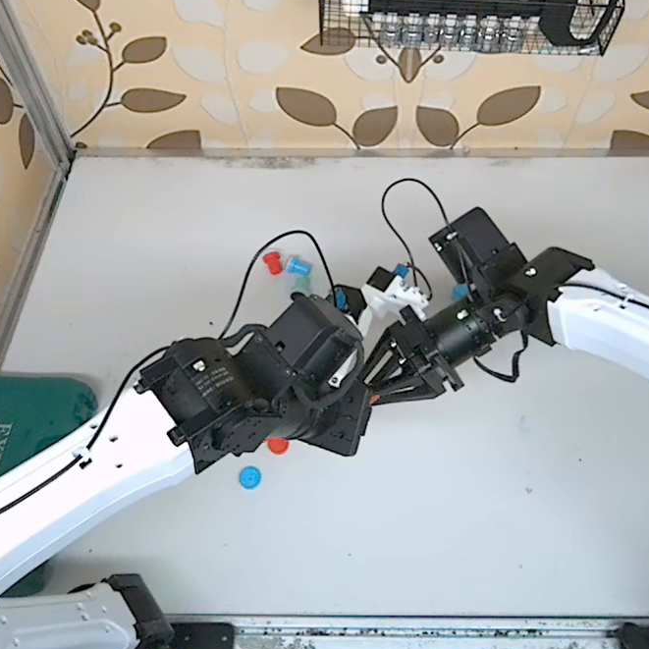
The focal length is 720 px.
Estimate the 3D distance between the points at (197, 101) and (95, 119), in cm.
18.4
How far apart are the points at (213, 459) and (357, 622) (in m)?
0.402
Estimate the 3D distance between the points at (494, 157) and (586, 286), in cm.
63.3
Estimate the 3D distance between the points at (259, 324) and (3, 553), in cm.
22.5
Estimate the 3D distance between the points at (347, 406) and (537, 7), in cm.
52.2
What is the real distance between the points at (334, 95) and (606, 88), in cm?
44.0
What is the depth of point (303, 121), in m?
1.218
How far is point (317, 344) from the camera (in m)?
0.551
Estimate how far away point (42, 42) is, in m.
1.101
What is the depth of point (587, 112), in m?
1.192
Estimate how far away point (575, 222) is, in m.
1.192
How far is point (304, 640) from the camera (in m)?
0.773
